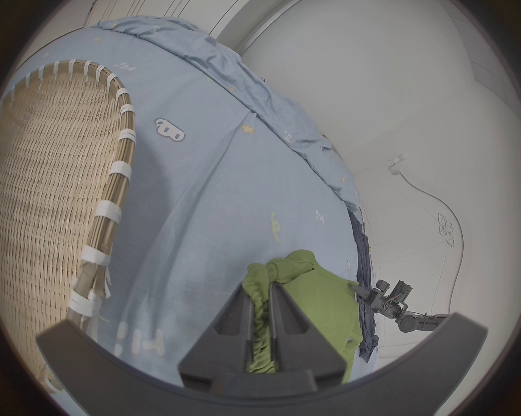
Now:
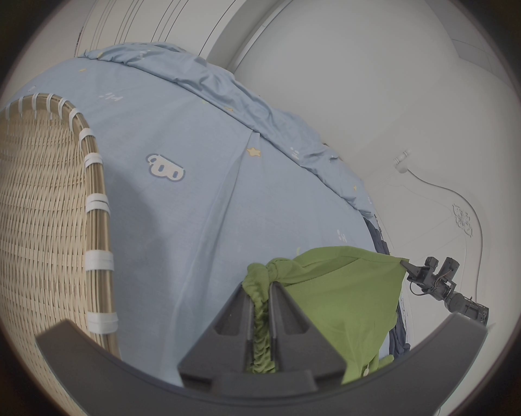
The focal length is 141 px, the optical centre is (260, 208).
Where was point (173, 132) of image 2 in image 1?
[178, 102]
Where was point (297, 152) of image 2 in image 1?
[290, 136]
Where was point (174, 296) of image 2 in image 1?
[163, 223]
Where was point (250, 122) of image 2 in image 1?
[249, 102]
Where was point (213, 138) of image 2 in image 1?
[213, 112]
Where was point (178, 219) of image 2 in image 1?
[175, 169]
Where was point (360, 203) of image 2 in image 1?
[346, 194]
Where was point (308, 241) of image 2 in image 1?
[284, 210]
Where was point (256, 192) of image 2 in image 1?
[243, 161]
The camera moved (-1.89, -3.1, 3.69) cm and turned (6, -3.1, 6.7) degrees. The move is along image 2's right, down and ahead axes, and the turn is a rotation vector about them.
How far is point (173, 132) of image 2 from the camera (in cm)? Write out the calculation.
Match in image 1: (178, 102)
Lens distortion: too large to triangulate
Estimated depth: about 18.3 cm
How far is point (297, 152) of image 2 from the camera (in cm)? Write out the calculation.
Match in image 1: (290, 136)
Lens distortion: too large to triangulate
Estimated depth: about 41.2 cm
